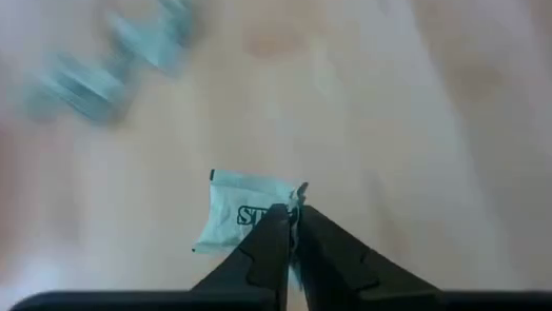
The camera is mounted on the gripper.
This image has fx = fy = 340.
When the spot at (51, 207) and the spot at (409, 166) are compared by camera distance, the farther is the spot at (51, 207).
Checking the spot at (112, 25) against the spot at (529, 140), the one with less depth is the spot at (529, 140).
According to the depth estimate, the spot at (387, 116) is 169 mm from the camera.
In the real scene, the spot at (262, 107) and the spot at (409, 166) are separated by 81 mm, point to point.
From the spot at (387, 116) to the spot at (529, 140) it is 60 mm.
